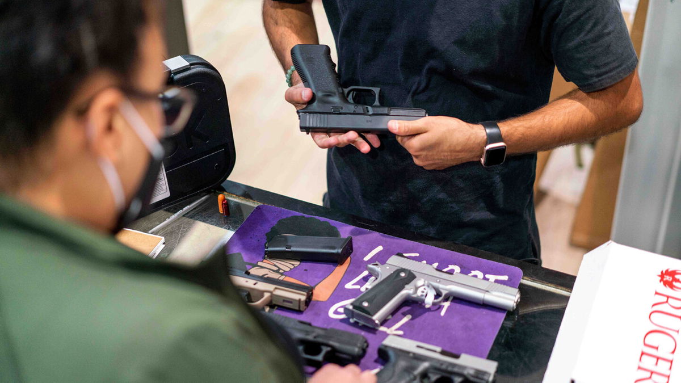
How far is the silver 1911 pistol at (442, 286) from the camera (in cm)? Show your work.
Opposite edges: (344, 310), (517, 288)
Real size: about 32.0 cm
Size in pixels = sqrt((517 - 344)^2 + (310 - 288)^2) = 174 px
Focal length: about 580 px
Depth = focal length * real size / size in pixels = 580 * 32.0 / 174 = 106.7 cm
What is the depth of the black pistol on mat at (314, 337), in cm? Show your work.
Opposite edges: (262, 313), (366, 339)
Real size: about 17.3 cm
Size in pixels = sqrt((366 - 262)^2 + (339 - 313)^2) = 107 px
Depth = focal length * real size / size in pixels = 580 * 17.3 / 107 = 93.8 cm
